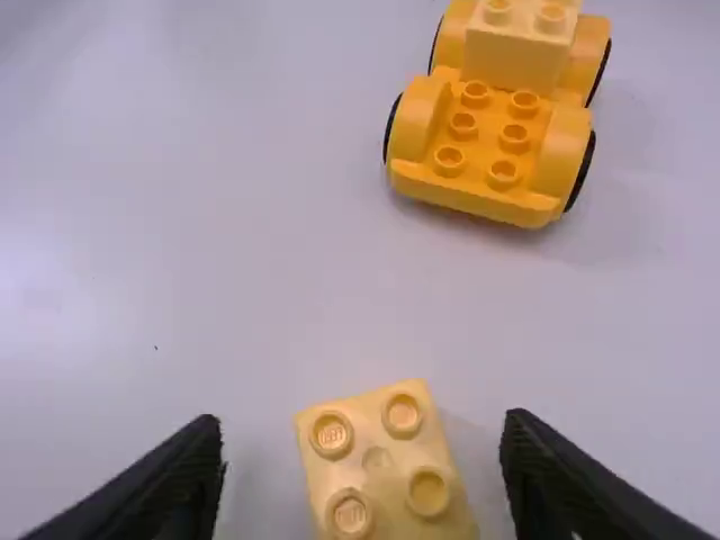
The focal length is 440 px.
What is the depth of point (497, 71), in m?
0.144
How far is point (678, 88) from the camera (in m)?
0.175
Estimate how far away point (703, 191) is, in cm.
15.0
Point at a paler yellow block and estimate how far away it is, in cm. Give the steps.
Pixel: (384, 478)
Edges: (309, 495), (450, 456)
Span in pixels = sqrt((450 - 309)**2 + (495 - 456)**2) = 146 px
Physical span ~ 3.1 cm
Distance from the camera = focal length * physical span / span in pixels = 440 * 3.1 / 146 = 9.3 cm
